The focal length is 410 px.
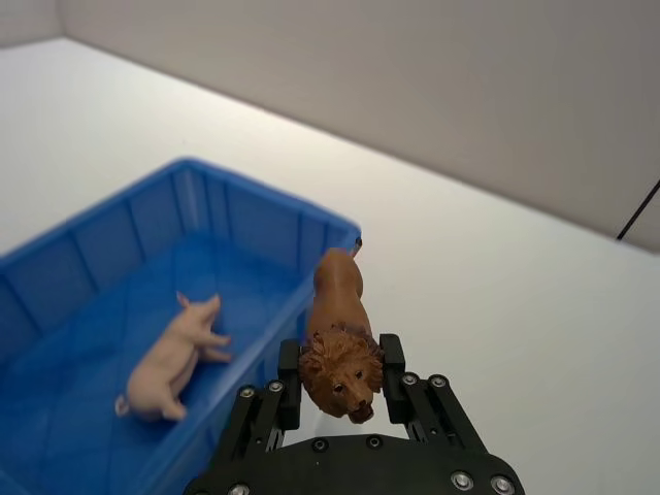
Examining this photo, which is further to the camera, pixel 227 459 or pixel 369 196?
pixel 369 196

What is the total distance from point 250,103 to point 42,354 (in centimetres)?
44.3

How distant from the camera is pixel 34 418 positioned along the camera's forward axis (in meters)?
0.248

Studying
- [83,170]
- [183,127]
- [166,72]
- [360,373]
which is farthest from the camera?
[166,72]

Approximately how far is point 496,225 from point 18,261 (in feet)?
1.375

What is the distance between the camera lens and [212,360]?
0.281 meters

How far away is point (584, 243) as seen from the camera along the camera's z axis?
0.421 metres

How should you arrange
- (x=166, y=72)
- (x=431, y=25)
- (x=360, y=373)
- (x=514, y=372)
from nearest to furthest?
(x=360, y=373) → (x=514, y=372) → (x=431, y=25) → (x=166, y=72)

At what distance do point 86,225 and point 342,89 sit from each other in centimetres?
35.1

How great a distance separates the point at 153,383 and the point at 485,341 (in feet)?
0.801

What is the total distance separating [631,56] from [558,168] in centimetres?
11.6

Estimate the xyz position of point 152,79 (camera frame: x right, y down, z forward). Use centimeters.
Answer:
(-27.5, -26.4, 63.4)

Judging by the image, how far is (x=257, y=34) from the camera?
538mm

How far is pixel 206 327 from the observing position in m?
0.282

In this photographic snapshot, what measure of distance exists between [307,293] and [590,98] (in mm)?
338

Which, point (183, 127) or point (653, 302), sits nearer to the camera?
point (653, 302)

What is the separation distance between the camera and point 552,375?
0.999 ft

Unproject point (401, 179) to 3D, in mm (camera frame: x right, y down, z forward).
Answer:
(89, -81, 483)

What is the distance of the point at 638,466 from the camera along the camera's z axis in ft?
0.849

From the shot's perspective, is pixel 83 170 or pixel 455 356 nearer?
pixel 455 356

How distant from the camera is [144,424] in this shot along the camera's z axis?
252 millimetres

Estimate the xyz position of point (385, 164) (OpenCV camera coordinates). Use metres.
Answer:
(0.072, -0.104, 0.506)

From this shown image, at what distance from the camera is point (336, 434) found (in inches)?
10.18
